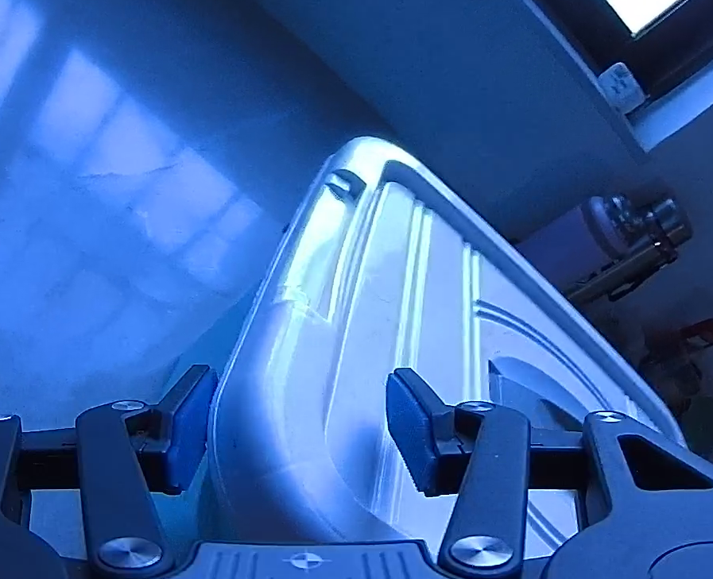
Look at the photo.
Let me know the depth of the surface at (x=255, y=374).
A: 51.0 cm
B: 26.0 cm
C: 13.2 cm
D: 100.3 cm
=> C
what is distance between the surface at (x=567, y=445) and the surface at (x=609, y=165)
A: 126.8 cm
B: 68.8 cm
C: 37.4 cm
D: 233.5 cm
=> B
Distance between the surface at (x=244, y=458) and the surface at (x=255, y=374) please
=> 2.0 cm
